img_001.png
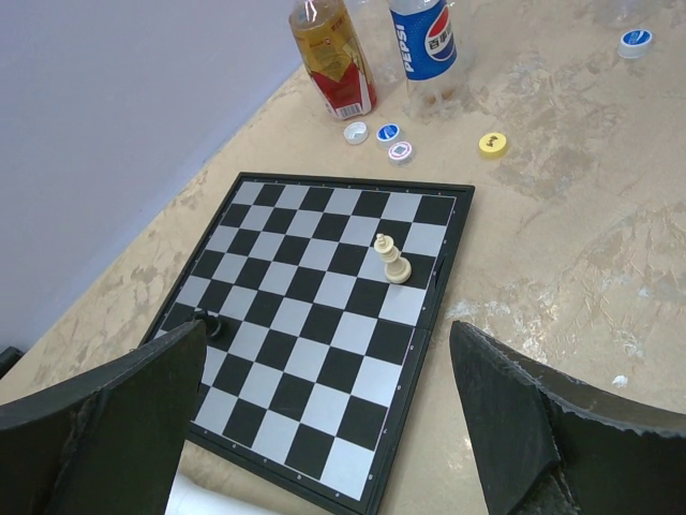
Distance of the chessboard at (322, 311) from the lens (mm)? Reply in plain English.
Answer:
It's 405 millimeters away.
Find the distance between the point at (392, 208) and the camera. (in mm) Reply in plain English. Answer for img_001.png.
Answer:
Close to 441 millimeters.
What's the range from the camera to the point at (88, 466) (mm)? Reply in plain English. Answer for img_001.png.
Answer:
About 80 millimeters.
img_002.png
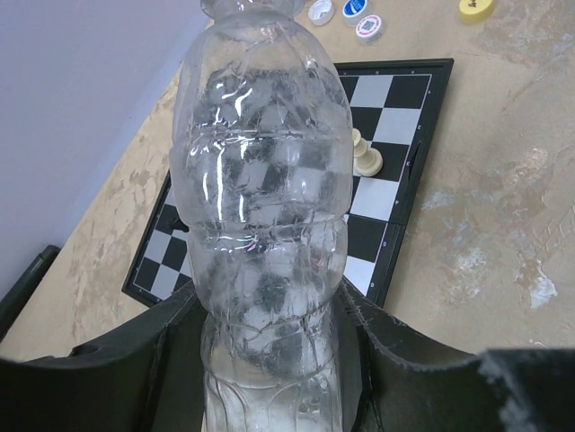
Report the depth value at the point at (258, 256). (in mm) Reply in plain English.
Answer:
I'd estimate 89 millimeters.
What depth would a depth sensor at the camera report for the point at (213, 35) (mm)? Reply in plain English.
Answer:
Roughly 97 millimeters.
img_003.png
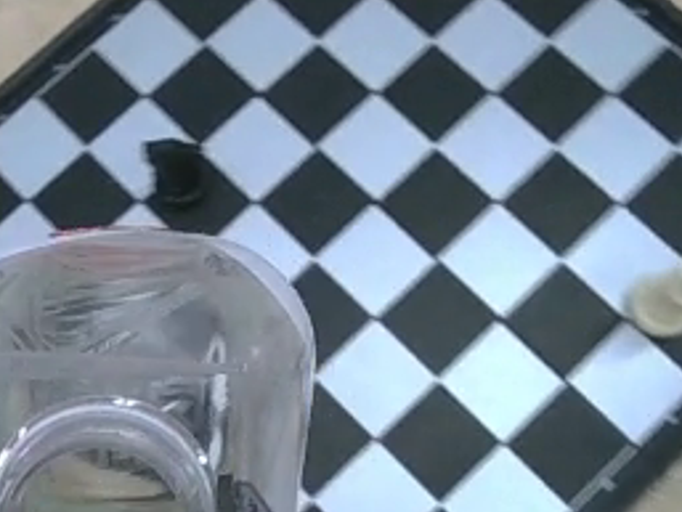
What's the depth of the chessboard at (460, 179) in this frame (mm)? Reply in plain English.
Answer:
Its depth is about 457 millimeters.
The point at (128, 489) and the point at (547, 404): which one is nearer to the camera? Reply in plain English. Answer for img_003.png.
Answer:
It looks like the point at (128, 489) is nearer.
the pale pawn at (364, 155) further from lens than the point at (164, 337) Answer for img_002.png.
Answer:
Yes
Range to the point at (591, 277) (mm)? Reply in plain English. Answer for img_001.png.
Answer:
Looks like 353 millimeters.
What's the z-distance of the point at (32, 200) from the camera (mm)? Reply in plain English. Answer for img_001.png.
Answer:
It's roughly 531 millimeters from the lens.
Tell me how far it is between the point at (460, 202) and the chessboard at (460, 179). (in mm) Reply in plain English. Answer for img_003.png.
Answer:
Around 11 millimeters, point to point.
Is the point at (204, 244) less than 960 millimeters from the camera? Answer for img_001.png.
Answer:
Yes
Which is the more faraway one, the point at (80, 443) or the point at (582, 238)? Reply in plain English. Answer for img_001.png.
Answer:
The point at (582, 238) is further away.
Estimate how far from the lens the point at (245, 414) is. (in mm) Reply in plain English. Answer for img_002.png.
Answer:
Somewhere near 96 millimeters.
